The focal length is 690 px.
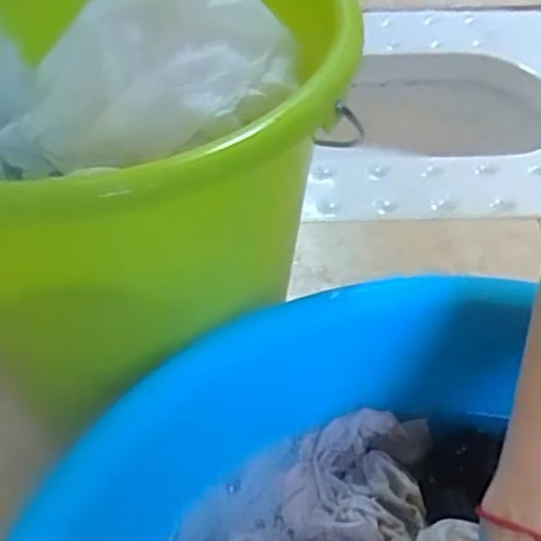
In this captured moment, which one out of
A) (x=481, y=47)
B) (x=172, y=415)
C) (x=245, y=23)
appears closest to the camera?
(x=172, y=415)

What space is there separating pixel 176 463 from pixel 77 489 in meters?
0.060

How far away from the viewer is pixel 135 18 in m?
0.416

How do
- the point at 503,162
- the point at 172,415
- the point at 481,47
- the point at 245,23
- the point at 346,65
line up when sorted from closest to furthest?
the point at 346,65 → the point at 172,415 → the point at 245,23 → the point at 503,162 → the point at 481,47

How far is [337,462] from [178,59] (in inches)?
10.67

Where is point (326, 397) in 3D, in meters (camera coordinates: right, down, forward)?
(0.036, 0.081, 0.445)

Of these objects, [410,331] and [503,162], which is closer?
[410,331]

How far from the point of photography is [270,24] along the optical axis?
17.49 inches

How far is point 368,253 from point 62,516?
16.85 inches

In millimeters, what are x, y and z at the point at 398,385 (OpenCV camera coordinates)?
(84, 76, 457)

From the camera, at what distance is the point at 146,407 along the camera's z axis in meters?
0.381

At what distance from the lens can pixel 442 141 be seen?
1.062 metres

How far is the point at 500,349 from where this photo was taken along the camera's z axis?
0.453 metres

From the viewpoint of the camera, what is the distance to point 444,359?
453 mm

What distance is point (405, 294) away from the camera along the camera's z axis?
0.427 metres

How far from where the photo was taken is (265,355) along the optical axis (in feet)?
1.331

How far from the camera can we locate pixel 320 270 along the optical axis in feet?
2.254

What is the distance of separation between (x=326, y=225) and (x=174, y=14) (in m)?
0.344

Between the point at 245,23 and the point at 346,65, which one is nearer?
the point at 346,65

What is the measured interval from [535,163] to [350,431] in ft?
1.574

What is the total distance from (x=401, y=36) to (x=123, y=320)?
0.729 m

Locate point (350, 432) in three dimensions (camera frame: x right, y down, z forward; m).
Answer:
(0.052, 0.105, 0.452)
